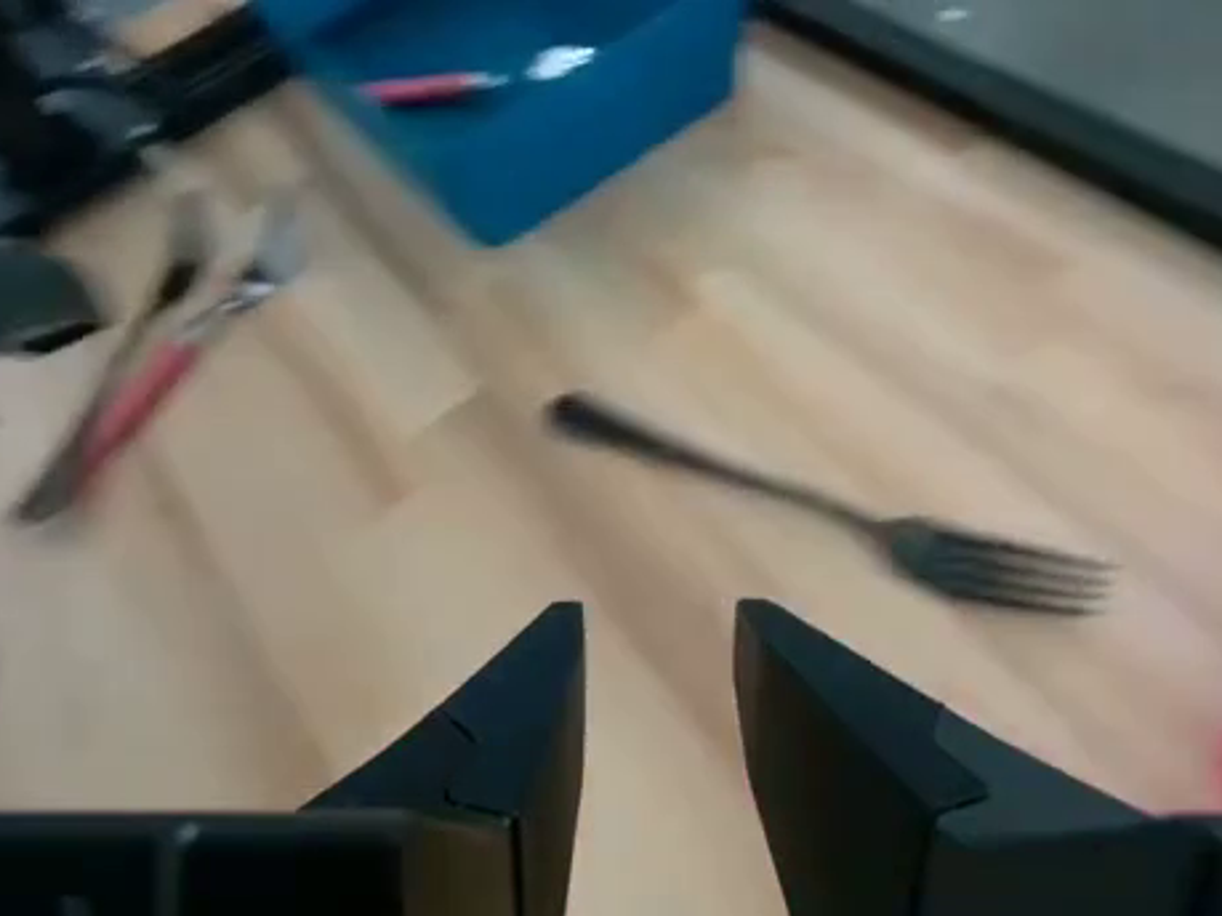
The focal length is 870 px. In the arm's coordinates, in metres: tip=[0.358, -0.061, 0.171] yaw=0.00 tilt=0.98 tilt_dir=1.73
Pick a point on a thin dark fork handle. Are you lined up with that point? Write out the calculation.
Thin dark fork handle: pixel (579, 414)
Going straight down, the gripper lands at: (760, 882)
Offset right in the picture ≈ -0.054 m
Offset up in the picture ≈ 0.177 m
Picture right, in the arm's axes = (cos(yaw), sin(yaw)) = (cos(0.00), sin(0.00)) = (1.000, 0.000)
Picture up, in the arm's axes = (-sin(yaw), cos(yaw)) = (0.000, 1.000)
Move = offset right × picture right + offset up × picture up = -0.054 × (1.000, 0.000) + 0.177 × (0.000, 1.000) = (-0.054, 0.177) m
Goal = tip + move = (0.358, -0.061) + (-0.054, 0.177) = (0.304, 0.116) m
Distance to move = √((-0.054)² + 0.177²) = 0.185 m
Lined up (within 0.02 m)? 0.185 ≥ 0.02, so no
